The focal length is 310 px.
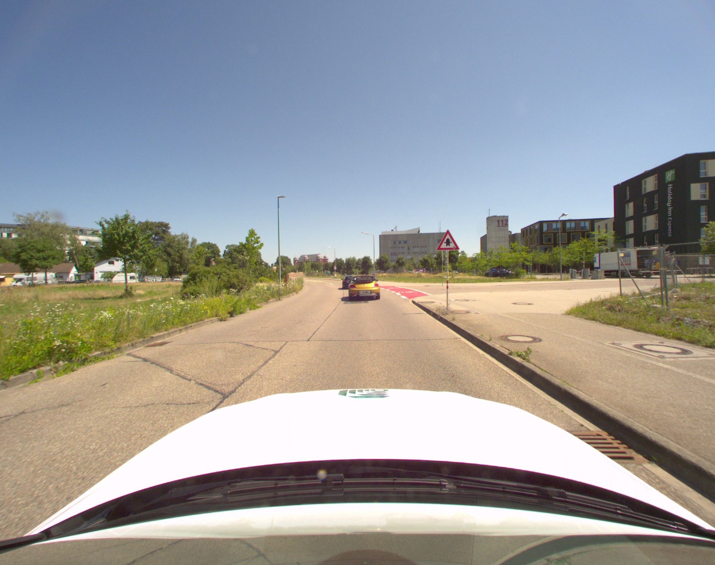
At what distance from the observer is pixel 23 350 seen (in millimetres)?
5098

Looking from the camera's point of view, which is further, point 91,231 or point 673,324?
point 91,231

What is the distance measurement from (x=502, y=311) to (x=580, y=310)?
6.78ft

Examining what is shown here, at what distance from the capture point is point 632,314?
7.43 m

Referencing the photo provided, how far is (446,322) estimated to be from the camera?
8.84 m

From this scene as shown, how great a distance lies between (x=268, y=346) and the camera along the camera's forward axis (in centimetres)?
645

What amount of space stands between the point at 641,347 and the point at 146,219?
25.0 meters

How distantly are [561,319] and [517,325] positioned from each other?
1691 mm

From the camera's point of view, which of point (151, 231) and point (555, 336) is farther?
point (151, 231)

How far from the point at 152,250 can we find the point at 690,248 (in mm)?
61863

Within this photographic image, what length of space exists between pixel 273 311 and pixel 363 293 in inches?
206

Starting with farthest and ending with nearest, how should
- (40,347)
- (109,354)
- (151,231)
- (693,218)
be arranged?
1. (693,218)
2. (151,231)
3. (109,354)
4. (40,347)

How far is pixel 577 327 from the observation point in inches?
274

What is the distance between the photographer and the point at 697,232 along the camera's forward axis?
40.5 meters

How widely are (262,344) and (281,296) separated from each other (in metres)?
14.2

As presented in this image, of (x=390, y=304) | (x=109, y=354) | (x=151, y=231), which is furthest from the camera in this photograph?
(x=151, y=231)

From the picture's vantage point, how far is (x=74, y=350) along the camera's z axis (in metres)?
5.87

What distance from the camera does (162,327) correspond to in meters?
8.36

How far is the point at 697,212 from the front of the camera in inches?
1592

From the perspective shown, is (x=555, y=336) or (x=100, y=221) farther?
(x=100, y=221)

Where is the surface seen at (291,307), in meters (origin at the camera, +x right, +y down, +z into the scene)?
(-3.12, 1.15, 14.55)

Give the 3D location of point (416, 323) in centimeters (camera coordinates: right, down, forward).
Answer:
(173, 118, 900)

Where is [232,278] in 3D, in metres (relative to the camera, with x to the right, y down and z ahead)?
(-8.44, -0.31, 20.83)
